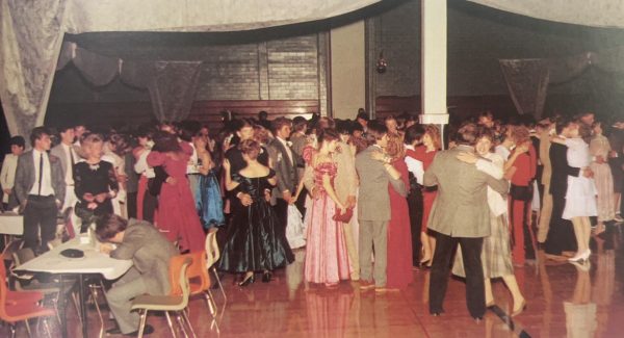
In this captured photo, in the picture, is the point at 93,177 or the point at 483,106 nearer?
the point at 93,177

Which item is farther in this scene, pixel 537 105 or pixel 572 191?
pixel 537 105

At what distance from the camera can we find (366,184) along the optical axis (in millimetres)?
6277

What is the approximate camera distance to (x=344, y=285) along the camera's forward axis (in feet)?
22.1

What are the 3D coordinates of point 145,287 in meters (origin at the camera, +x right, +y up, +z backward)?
(-1.22, -0.87, -4.93)

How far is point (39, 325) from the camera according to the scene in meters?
5.79

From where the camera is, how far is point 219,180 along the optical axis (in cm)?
984

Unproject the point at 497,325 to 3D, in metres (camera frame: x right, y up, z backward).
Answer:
(1.51, -1.27, -5.48)

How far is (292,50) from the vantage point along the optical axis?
47.2ft

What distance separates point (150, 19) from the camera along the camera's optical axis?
19.1 ft

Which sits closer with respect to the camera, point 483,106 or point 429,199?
point 429,199

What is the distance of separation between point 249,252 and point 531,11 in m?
3.72

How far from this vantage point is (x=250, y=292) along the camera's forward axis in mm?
6652

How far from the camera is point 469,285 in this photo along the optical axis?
548cm

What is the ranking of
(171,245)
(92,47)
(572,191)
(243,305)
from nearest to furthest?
(171,245) < (243,305) < (572,191) < (92,47)

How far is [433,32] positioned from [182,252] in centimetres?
353

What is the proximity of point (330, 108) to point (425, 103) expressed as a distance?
23.3 feet

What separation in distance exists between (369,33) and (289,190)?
7.10 meters

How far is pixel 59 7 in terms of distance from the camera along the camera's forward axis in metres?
5.88

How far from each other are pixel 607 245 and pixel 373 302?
12.6ft

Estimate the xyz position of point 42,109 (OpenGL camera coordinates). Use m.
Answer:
(-2.55, 0.56, -6.37)

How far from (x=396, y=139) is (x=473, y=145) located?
113cm

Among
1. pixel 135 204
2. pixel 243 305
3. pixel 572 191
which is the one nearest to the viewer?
pixel 243 305
